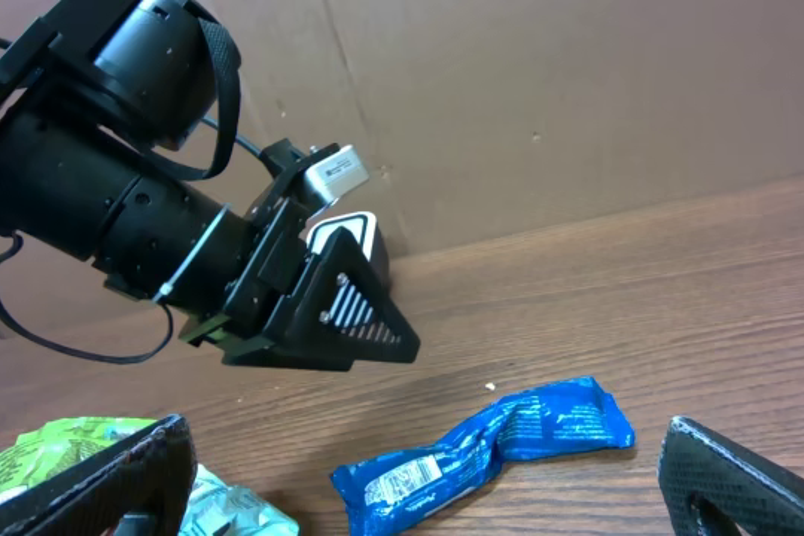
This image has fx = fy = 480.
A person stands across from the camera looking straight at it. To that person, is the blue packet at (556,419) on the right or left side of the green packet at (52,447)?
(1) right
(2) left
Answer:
2
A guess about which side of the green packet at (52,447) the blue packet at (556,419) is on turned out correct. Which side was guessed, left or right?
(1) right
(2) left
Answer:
1
